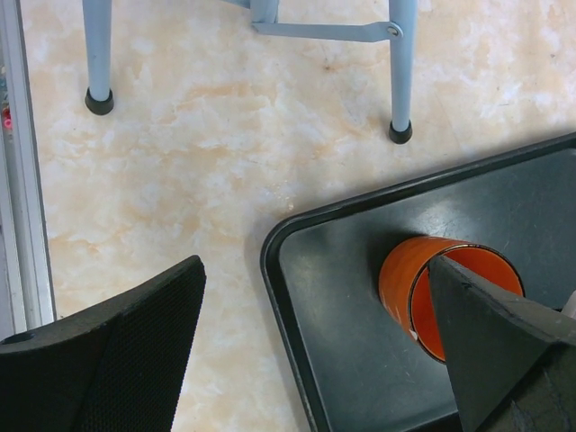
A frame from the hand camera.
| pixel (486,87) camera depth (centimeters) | 34.1 |
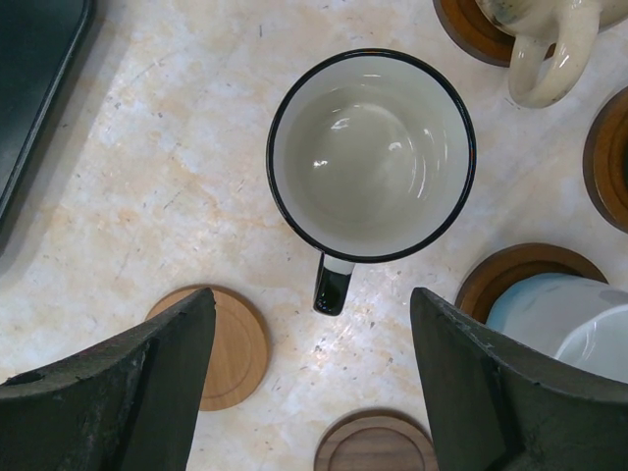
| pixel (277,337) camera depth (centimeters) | 29.7 |
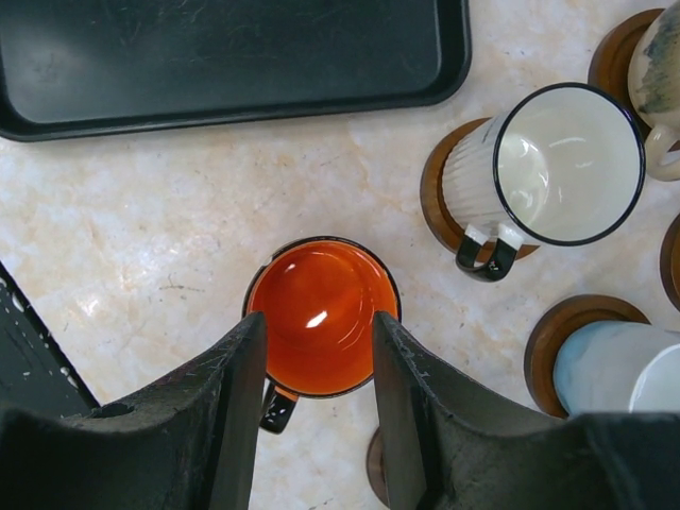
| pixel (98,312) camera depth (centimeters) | 32.6 |
